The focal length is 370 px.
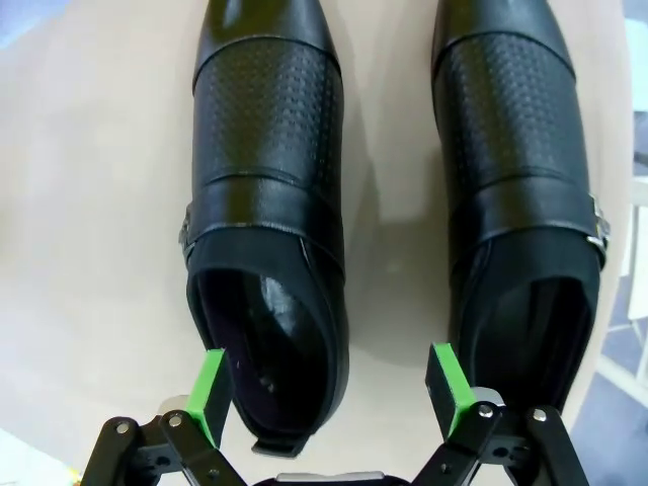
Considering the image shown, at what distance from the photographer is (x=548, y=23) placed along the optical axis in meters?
0.140

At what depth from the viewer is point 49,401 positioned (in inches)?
14.54

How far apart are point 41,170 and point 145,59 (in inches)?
5.85

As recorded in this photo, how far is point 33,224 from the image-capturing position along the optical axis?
0.275 m

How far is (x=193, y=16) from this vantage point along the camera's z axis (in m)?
0.199

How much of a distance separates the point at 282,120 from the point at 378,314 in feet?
0.476

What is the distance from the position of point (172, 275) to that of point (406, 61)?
0.219 m

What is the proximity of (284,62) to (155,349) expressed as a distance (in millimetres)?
255

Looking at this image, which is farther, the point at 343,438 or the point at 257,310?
the point at 343,438

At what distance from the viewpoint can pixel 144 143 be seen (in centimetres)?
23.3

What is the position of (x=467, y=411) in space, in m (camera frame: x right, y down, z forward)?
(0.042, 0.048, 0.098)

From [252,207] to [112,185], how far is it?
0.171 m

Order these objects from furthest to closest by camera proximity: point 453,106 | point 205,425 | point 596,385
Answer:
point 596,385
point 453,106
point 205,425

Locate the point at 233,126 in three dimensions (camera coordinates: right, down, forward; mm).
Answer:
(-41, -55, 156)

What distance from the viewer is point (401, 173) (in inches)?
8.43

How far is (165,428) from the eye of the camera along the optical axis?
90 millimetres

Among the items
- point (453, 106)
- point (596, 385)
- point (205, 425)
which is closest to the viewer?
point (205, 425)

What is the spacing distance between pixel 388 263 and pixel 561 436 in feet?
0.529

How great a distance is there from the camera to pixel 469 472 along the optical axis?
7.7 cm

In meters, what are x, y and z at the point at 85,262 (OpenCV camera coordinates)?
(-0.209, 0.012, 0.275)

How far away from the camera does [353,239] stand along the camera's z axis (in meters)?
0.231

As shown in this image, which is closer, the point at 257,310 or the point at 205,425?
the point at 205,425
